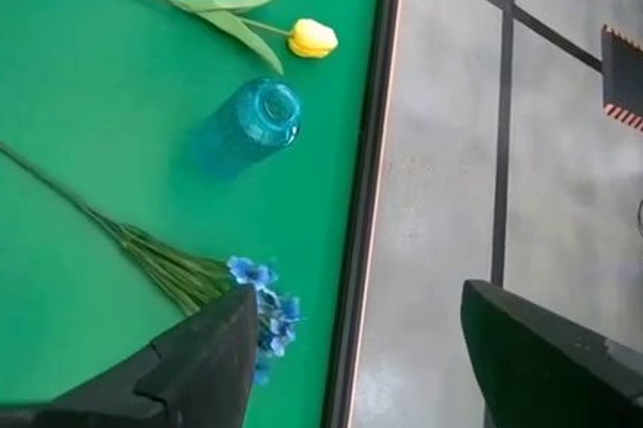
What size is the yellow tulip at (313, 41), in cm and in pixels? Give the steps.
Real size ≈ 4.5 cm
Edges: (292, 31), (331, 50)
Apparent size = √((331 - 292)² + (50 - 31)²) = 43 px
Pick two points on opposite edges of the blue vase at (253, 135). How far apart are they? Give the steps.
Real size ≈ 5.3 cm
Edges: (222, 103), (271, 154)
Apparent size = √((271 - 222)² + (154 - 103)²) = 71 px
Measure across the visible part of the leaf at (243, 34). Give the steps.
Real size ≈ 7.8 cm
Edges: (209, 10), (278, 59)
Apparent size = √((278 - 209)² + (59 - 10)²) = 85 px
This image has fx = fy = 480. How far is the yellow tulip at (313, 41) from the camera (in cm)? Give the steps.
Distance from the camera = focal length · real size / apparent size = 480 · 4.5 / 43 = 50.2 cm
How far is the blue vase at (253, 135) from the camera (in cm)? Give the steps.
Distance from the camera = focal length · real size / apparent size = 480 · 5.3 / 71 = 35.8 cm
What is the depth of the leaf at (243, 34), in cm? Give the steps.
Distance from the camera = focal length · real size / apparent size = 480 · 7.8 / 85 = 44.0 cm
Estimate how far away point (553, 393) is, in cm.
7.1
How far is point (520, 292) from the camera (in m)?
1.890
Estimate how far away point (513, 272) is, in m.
1.885
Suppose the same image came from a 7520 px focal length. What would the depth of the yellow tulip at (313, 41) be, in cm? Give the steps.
Distance from the camera = focal length · real size / apparent size = 7520 · 4.5 / 43 = 787.0 cm
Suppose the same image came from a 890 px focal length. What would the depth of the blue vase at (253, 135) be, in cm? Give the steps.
Distance from the camera = focal length · real size / apparent size = 890 · 5.3 / 71 = 66.4 cm
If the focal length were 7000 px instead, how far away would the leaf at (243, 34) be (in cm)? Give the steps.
Distance from the camera = focal length · real size / apparent size = 7000 · 7.8 / 85 = 642.4 cm
